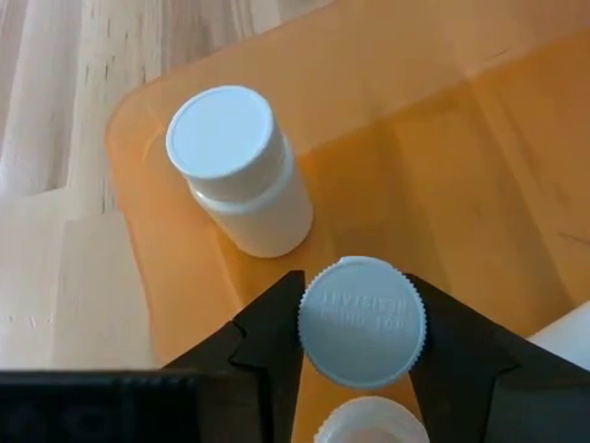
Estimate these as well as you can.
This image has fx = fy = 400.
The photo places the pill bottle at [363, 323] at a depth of 81 mm.
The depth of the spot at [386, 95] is 211 mm.
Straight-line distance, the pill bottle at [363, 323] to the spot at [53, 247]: 188 mm.
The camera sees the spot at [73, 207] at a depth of 219 mm.
